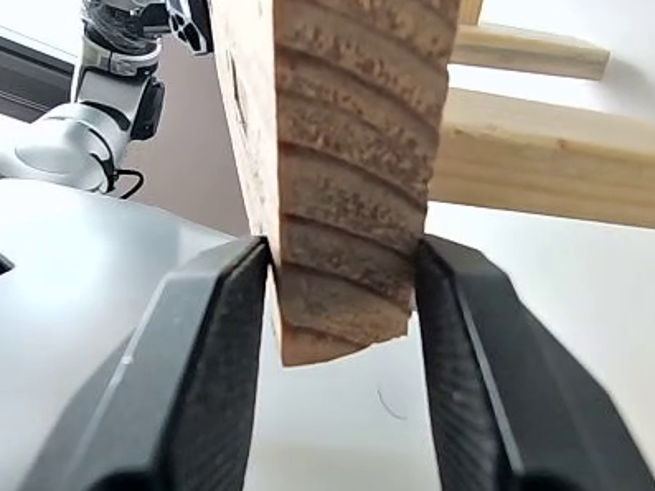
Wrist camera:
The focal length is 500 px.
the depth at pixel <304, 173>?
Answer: Pixel <304, 173> sits about 8 cm away.
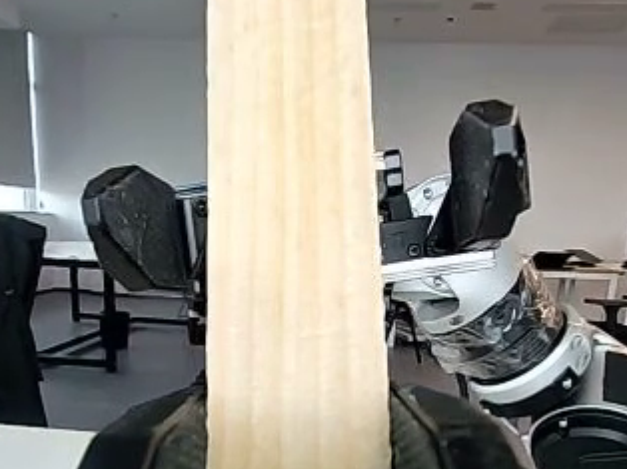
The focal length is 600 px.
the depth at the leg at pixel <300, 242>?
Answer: The leg at pixel <300, 242> sits about 10 cm away.
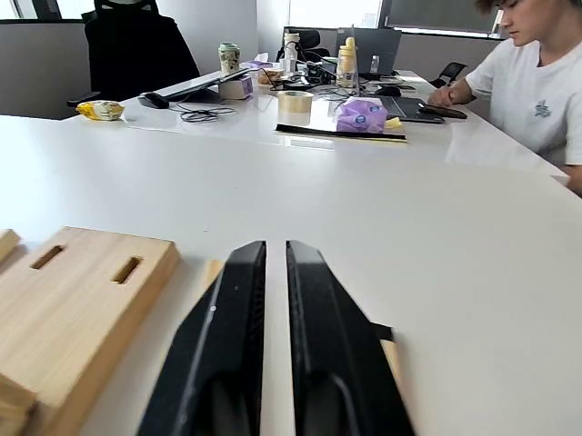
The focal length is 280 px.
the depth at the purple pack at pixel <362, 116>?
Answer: The purple pack at pixel <362, 116> sits about 67 cm away.
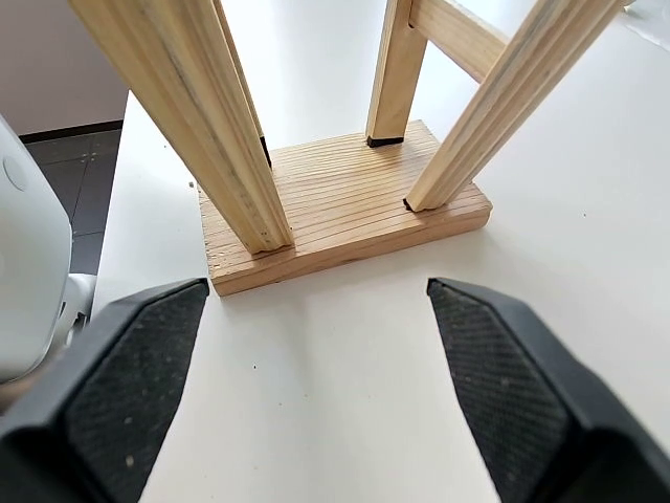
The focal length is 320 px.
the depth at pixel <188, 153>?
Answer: Pixel <188, 153> sits about 14 cm away.
